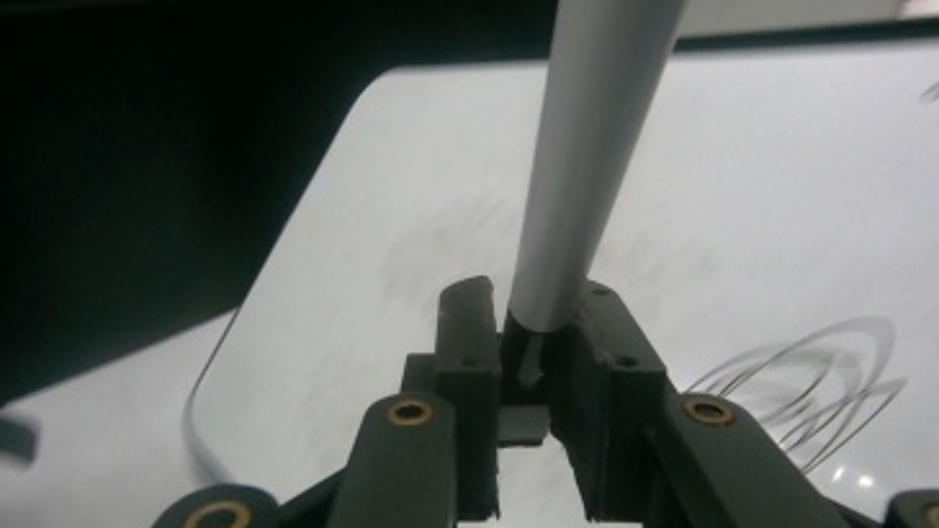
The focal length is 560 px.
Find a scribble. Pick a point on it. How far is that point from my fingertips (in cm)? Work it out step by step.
Where the fingertips would meet: pixel (519, 325), depth ≈ 11.2 cm
Scribble: pixel (806, 382), depth ≈ 17.5 cm
Ahead = object depth - fingertip depth = 17.5 - 11.2 = 6.3 cm
Right of the fingertips ≈ 9.6 cm
Down from the fingertips ≈ 2.2 cm
Total distance = sqrt(ahead^2 + right^2 + down^2) = sqrt(6.3^2 + 9.6^2 + 2.2^2) = 11.7 cm
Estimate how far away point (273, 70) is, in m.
0.556
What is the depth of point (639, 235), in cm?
23.4
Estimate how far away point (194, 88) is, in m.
0.524
